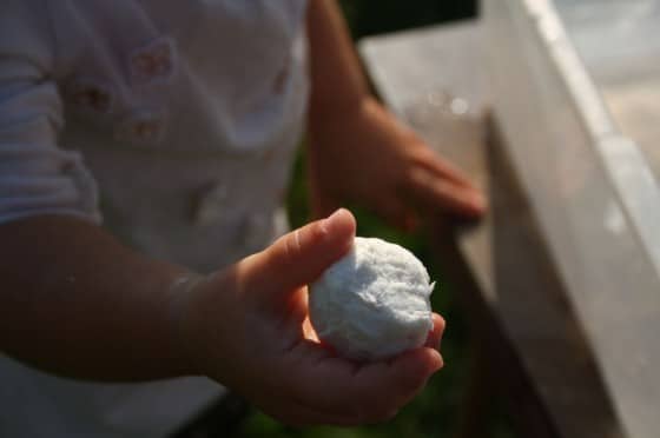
(1) How far away from the viewer does the white ball @ x=373, y=302 sit (millimeters)?
Solution: 400
(2) From this vantage point, how far off is the spot at x=120, y=68 (millimeters)?
Solution: 512
(3) Say which is more distant from the camera: the spot at x=291, y=257 or the spot at x=83, y=4.
Solution: spot at x=83, y=4
(4) Work out how far the spot at x=170, y=120 is from the camera's viewpoint. (in millimeters)
Solution: 548
(5) How far apart are the white ball @ x=373, y=302 and the spot at x=120, y=68 in real space, point to point (millimeters)?
Solution: 176
(6) So how far is the spot at x=83, y=4 from the spot at x=291, y=257 (millimeters)?
Solution: 165
